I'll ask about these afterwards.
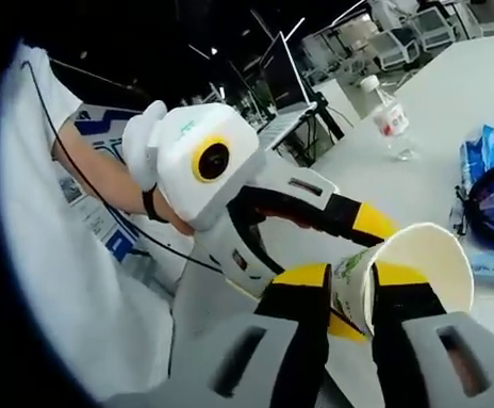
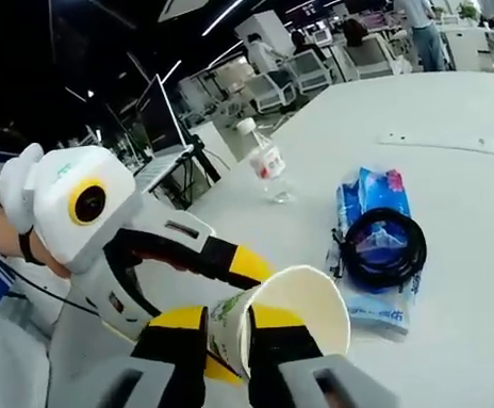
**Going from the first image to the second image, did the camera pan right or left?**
right

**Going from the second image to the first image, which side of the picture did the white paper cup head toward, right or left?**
right

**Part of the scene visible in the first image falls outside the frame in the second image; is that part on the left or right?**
left

